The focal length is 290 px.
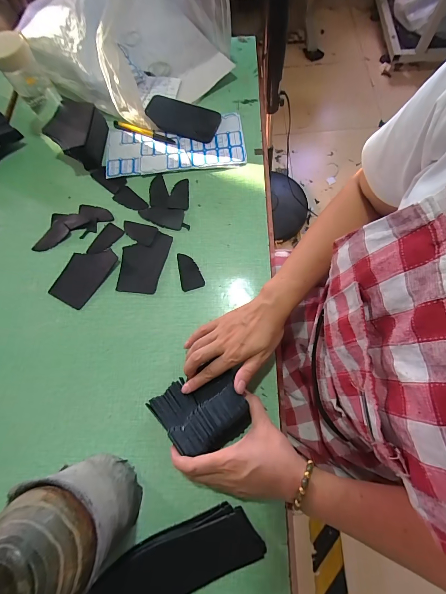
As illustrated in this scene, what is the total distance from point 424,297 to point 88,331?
17.35 inches

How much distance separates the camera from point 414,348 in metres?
0.205

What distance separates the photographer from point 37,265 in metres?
0.500

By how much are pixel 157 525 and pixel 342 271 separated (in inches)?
15.04

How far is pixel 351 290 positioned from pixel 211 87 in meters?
0.546

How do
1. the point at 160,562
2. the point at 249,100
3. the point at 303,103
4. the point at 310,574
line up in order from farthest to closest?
the point at 303,103, the point at 310,574, the point at 249,100, the point at 160,562

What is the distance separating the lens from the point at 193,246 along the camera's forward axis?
48.7 centimetres

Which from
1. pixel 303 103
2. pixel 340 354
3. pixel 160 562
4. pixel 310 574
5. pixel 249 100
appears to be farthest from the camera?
pixel 303 103

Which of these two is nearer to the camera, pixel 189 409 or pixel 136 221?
pixel 189 409

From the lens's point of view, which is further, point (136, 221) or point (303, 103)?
point (303, 103)

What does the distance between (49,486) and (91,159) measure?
1.619 feet

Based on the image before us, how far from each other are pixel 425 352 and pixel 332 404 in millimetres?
203

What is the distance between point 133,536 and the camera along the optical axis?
1.274 feet

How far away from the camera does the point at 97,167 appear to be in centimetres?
54.2

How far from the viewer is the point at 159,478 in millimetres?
403

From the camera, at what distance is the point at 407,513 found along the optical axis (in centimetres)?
29.2

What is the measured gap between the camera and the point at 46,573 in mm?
252

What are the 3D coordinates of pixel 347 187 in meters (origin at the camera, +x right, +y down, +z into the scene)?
(0.174, -0.153, 0.383)

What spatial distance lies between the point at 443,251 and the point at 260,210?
0.346 m

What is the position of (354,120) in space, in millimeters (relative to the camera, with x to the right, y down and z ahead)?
(704, -945, 1440)

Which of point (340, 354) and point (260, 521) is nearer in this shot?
point (340, 354)

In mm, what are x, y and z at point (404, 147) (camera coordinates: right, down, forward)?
(170, -141, 252)

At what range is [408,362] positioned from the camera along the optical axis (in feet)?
0.695
